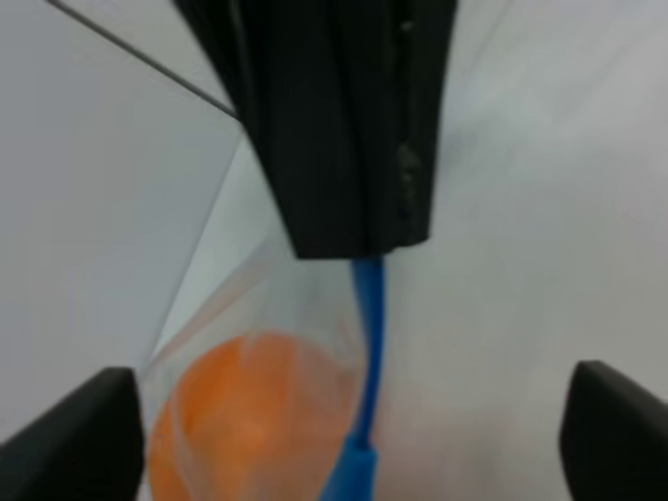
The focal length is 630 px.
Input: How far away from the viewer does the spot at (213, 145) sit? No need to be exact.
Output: 49 centimetres.
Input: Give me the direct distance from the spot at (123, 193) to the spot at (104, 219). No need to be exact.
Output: 2 centimetres.
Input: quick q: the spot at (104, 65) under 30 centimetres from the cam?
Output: Nope.
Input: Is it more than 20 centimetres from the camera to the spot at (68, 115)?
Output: Yep.
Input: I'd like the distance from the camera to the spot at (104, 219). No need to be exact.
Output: 43 centimetres.
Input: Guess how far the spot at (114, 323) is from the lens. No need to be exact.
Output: 43 centimetres.
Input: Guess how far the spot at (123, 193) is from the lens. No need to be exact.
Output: 44 centimetres.
